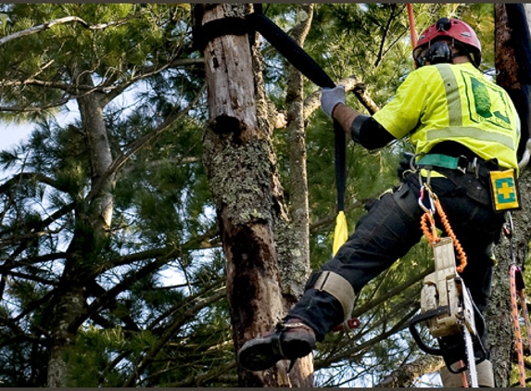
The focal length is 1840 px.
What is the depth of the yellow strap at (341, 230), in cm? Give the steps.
Endpoints: (340, 210), (335, 254)
Physical size ≈ 17.3 cm
Size in the image = √((340 - 335)² + (254 - 210)²) = 44 px
Distance = focal length · physical size / size in the image = 1840 · 17.3 / 44 = 723.5 cm
